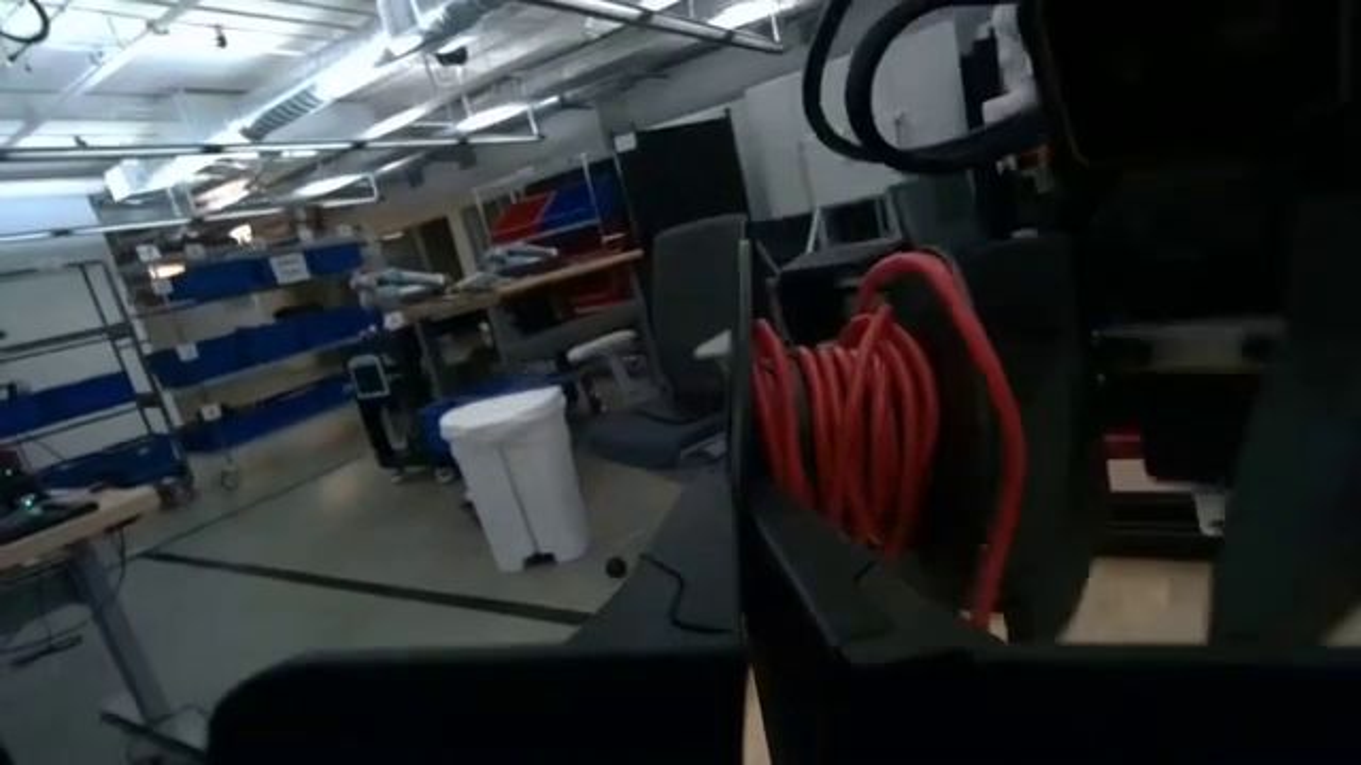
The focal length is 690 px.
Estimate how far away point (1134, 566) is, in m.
0.500
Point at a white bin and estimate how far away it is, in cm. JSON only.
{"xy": [502, 432], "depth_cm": 237.6}
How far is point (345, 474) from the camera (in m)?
4.471
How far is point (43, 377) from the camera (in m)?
4.037
